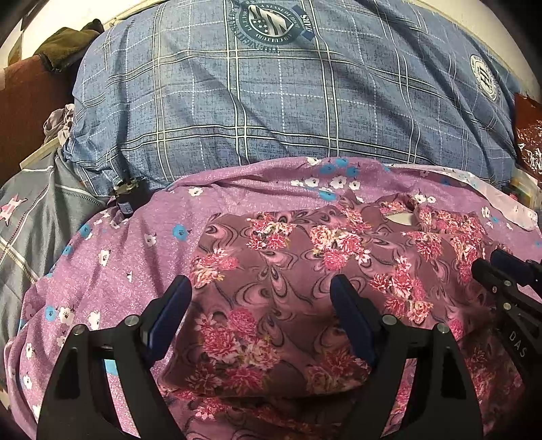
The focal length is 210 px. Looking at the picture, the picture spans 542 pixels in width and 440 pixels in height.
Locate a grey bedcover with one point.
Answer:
(41, 217)

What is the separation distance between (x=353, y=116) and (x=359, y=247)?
0.22m

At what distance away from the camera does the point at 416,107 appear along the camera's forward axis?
247mm

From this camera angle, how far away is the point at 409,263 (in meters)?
0.14

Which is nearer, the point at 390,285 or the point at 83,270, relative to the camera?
the point at 390,285

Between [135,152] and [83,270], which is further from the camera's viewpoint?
[135,152]

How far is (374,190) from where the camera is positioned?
28.9 centimetres

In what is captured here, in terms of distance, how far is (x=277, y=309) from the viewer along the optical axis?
147 mm

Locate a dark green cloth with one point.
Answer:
(68, 44)

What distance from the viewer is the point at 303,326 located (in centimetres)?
13.6

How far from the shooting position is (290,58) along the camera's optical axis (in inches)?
10.11

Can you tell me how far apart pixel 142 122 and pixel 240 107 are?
18.7cm

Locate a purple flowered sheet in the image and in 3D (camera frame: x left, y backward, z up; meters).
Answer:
[112, 264], at (0.180, -0.204, -0.052)

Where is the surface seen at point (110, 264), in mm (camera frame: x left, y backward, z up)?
(183, -204, -52)

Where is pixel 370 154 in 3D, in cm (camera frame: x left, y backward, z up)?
(-17.9, -29.4, 11.1)

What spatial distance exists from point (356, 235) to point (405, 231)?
6.8 centimetres

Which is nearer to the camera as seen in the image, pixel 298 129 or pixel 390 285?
pixel 390 285

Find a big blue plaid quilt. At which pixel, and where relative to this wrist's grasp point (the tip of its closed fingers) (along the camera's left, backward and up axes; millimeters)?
[271,102], offset (-17, -152, 219)

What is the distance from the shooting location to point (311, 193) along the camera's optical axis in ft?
0.92

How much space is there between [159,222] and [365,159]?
309 millimetres

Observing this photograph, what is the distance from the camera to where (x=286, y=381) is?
9.2 centimetres
